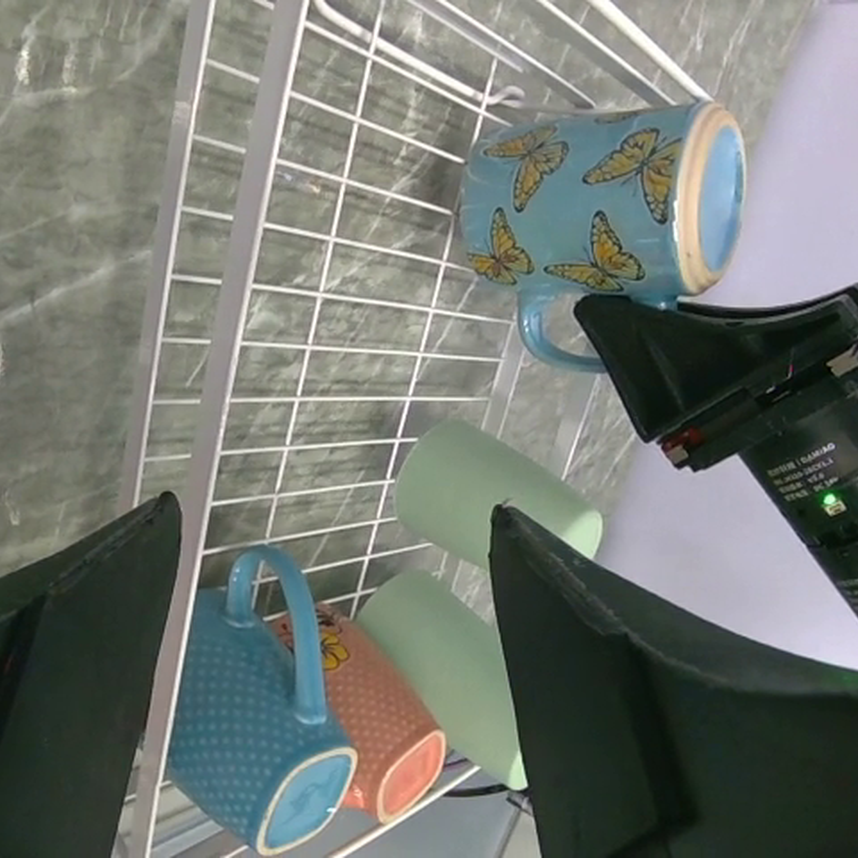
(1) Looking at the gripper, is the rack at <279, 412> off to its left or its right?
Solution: left
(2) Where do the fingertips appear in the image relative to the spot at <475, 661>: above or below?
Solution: above
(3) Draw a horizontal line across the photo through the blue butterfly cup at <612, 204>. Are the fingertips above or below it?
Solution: below
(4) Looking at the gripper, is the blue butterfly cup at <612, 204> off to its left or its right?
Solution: right
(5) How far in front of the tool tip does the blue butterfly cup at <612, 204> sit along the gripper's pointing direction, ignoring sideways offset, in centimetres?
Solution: 19.7 cm
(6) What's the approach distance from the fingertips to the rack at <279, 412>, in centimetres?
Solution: 18.3 cm
